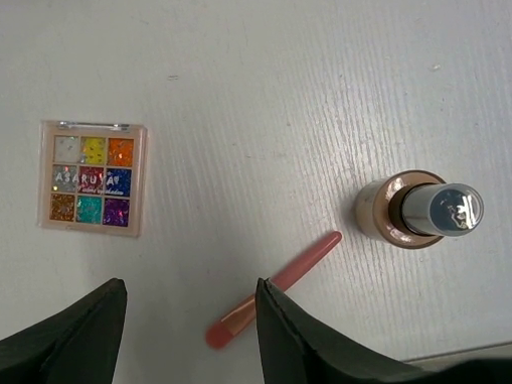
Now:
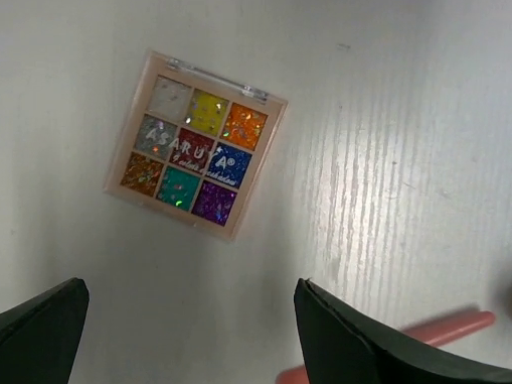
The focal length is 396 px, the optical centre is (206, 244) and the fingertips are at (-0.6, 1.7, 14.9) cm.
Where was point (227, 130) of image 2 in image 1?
[111, 158]
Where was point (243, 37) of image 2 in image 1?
[104, 93]
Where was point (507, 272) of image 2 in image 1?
[343, 197]
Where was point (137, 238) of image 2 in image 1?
[72, 255]
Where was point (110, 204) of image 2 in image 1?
[46, 235]
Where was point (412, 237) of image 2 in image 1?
[265, 193]
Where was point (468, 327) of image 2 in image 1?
[326, 246]
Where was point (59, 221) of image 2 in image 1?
[17, 259]
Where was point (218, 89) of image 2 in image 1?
[96, 132]
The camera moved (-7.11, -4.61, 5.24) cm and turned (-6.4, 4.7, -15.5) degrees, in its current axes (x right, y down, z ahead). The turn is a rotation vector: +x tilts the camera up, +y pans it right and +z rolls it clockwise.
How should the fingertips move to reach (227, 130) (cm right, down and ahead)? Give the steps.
Match in image 1: (111, 158)
Lens distortion: small
Without the rotation = (111, 158) rotated by (6.4, -4.7, 15.5) degrees = (107, 80)
Shift in x = 107 - 227 = -120 px
Pixels from centre = 107 - 206 = -99 px
Depth = (focal length * move right - pixels from centre * move ahead) / shift = (396 * (-7.11) - (-99) * 5.24) / (-120) = (-2815.56 - (-518.76)) / (-120) = -2296.8 / (-120) = 19.1 cm
Right of the camera = (x - centre x) * depth / focal length = (227 - 206) * 19.1 / 396 = 1.0 cm
Down from the camera = (y - centre y) * depth / focal length = (130 - 244) * 19.1 / 396 = -5.5 cm
Offset = (right, down, depth) - fingertips = (1.0, -5.5, 19.1) - (-0.6, 1.7, 14.9) = (1.6, -7.2, 4.2) cm
Between the fingers? no
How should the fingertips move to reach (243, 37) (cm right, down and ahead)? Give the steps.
Match in image 1: (104, 93)
Lens distortion: small
Without the rotation = (104, 93) rotated by (6.4, -4.7, 15.5) degrees = (116, 8)
Shift in x = 116 - 243 = -127 px
Pixels from centre = 116 - 206 = -90 px
Depth = (focal length * move right - pixels from centre * move ahead) / shift = (396 * (-7.11) - (-90) * 5.24) / (-127) = (-2815.56 - (-471.6)) / (-127) = -2343.96 / (-127) = 18.5 cm
Right of the camera = (x - centre x) * depth / focal length = (243 - 206) * 18.5 / 396 = 1.7 cm
Down from the camera = (y - centre y) * depth / focal length = (37 - 244) * 18.5 / 396 = -9.7 cm
Offset = (right, down, depth) - fingertips = (1.7, -9.7, 18.5) - (-0.6, 1.7, 14.9) = (2.3, -11.4, 3.6) cm
Between the fingers? no
